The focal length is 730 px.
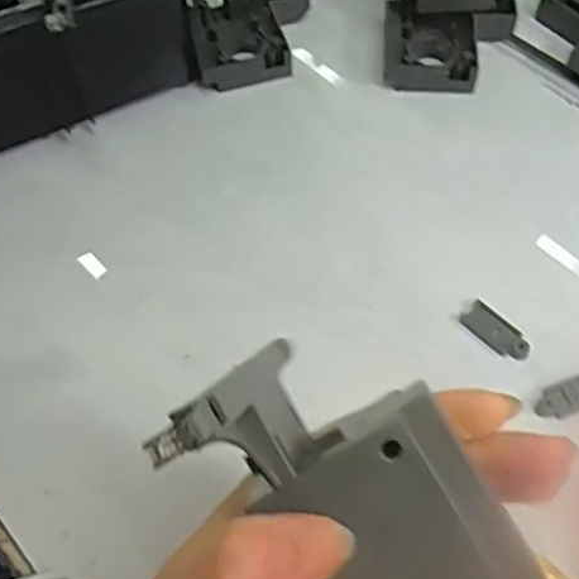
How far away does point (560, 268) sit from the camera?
1.245ft

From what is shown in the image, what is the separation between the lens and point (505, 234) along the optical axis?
0.39 m

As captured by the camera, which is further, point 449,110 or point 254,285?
point 449,110

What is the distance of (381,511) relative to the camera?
0.616 ft

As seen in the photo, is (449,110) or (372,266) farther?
(449,110)

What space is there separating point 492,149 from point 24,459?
29.9 centimetres

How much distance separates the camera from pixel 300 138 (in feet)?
1.39

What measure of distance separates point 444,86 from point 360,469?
31.3cm

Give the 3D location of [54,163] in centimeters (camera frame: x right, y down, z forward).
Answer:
(-13.8, -7.4, 42.8)

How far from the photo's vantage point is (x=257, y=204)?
0.40m

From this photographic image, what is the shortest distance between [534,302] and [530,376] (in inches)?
1.64

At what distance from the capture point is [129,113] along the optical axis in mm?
447

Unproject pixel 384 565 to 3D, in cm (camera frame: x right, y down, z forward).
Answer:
(2.4, 7.0, 18.9)

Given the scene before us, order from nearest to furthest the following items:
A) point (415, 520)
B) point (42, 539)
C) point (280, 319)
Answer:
point (415, 520)
point (42, 539)
point (280, 319)

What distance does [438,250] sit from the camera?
1.260ft

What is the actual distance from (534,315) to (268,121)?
0.614ft

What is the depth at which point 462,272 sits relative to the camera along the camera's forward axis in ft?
1.24

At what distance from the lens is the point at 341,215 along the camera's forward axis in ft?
1.30

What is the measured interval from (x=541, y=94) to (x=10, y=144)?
32.2cm

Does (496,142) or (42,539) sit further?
(496,142)

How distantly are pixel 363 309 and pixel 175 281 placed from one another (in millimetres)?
101

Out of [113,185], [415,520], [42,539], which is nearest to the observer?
[415,520]

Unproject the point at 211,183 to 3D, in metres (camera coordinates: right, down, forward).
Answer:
(-0.044, -0.060, 0.410)
